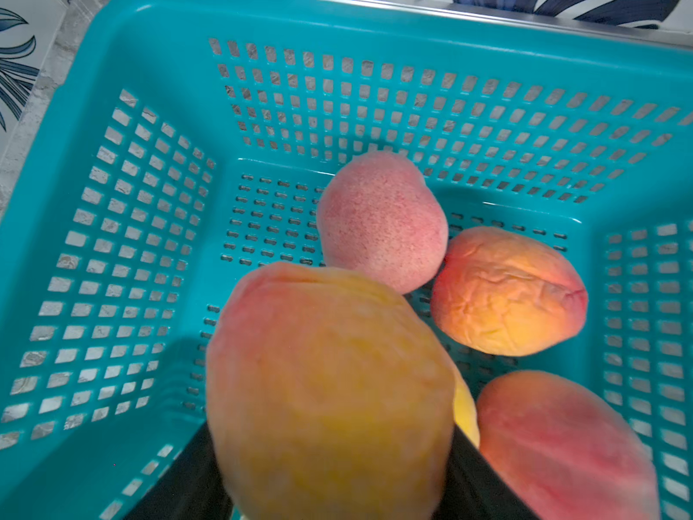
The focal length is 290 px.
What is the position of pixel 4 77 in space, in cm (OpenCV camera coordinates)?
(-33.9, -16.9, 26.0)

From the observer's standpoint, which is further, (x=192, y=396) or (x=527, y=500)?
(x=192, y=396)

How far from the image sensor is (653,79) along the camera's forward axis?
13.1 cm

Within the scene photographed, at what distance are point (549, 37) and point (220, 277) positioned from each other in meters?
0.229

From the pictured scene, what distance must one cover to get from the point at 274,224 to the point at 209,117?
81 mm

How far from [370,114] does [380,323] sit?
137 mm

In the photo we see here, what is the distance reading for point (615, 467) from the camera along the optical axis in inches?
5.32

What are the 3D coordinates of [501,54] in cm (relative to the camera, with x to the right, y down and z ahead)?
(7.0, -8.7, 13.1)

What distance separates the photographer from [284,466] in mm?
66

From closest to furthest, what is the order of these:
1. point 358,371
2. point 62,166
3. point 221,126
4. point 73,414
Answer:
1. point 358,371
2. point 62,166
3. point 73,414
4. point 221,126

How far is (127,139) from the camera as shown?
0.149 metres

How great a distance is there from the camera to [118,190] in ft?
0.494

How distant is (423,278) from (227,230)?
0.489 ft

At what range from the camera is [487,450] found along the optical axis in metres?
0.153

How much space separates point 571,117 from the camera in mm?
154

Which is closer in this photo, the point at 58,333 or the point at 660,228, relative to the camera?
the point at 58,333

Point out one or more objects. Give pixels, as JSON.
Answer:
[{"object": "yellow-orange peach", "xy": [326, 391]}]

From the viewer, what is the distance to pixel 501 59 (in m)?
0.133
